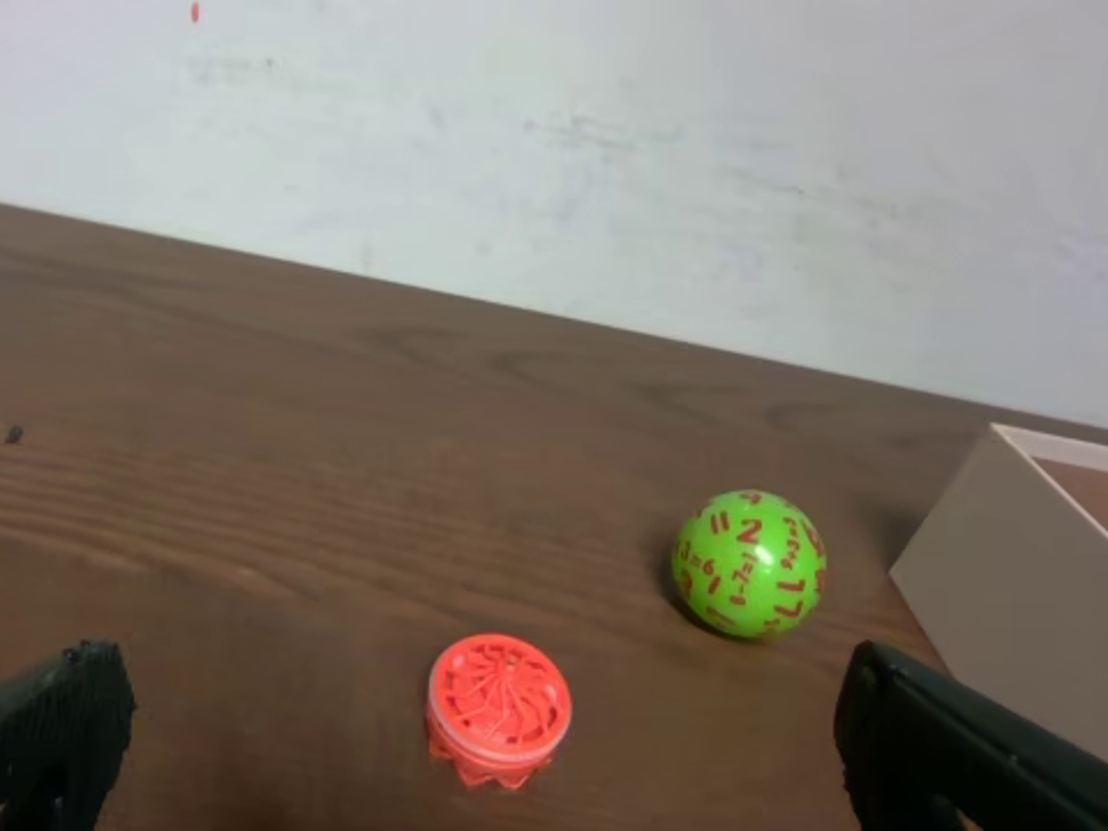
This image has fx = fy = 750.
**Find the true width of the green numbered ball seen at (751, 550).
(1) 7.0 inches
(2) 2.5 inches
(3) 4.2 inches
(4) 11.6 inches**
(2) 2.5 inches

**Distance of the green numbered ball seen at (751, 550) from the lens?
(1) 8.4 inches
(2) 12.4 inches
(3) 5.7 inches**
(2) 12.4 inches

